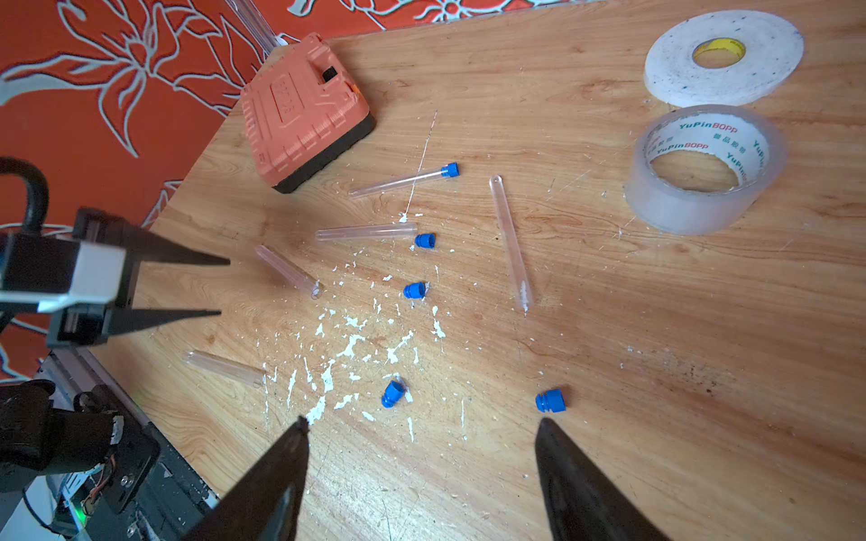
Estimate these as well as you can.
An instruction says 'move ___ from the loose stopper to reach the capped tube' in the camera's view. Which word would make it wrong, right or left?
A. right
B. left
A
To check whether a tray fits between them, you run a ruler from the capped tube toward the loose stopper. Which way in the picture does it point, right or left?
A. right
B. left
A
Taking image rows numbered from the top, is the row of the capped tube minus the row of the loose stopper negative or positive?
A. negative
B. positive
A
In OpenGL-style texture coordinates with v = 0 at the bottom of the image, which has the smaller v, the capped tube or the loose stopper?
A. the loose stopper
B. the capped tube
A
